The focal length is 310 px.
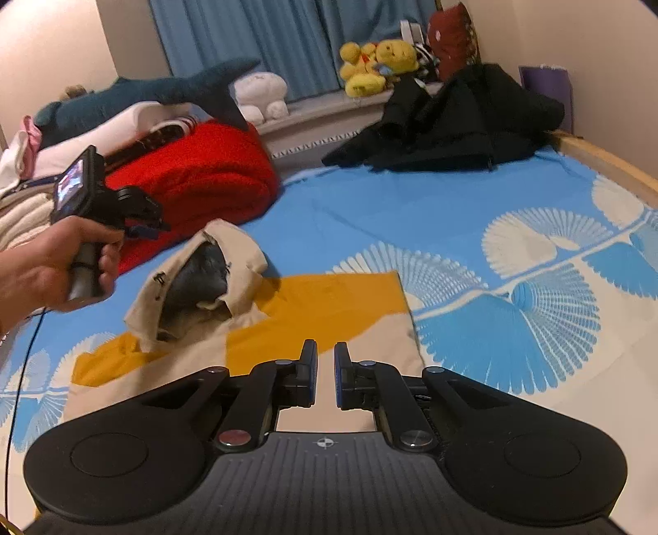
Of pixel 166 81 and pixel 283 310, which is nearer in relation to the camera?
pixel 283 310

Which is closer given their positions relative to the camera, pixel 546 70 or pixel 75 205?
pixel 75 205

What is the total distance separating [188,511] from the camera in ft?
0.114

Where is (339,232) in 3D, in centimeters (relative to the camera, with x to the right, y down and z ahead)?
(2.3, -8.3, 57.1)

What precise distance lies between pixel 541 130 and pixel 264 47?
4.947 ft

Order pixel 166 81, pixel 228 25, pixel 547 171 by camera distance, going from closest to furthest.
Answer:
pixel 547 171, pixel 166 81, pixel 228 25

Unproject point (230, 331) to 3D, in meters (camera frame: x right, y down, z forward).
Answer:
(-0.134, 0.076, 0.410)

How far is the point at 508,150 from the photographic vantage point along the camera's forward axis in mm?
612

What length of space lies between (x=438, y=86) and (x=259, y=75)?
0.725m

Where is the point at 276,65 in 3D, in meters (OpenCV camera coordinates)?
(-0.290, -1.208, 1.444)

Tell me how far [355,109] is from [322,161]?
353mm

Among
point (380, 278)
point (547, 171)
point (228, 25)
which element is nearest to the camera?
point (380, 278)

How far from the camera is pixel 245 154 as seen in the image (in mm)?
692

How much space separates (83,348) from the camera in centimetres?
50.9

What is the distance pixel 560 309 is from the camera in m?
0.299

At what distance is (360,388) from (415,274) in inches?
13.94

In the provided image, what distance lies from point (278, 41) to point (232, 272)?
1623 millimetres

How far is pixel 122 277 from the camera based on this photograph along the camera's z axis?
71.2 cm

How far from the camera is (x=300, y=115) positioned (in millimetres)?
1051

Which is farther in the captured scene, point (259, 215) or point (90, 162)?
point (259, 215)

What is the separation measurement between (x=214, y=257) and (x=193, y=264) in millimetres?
41

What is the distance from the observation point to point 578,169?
51.2cm

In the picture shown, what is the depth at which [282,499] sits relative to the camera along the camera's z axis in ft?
0.134
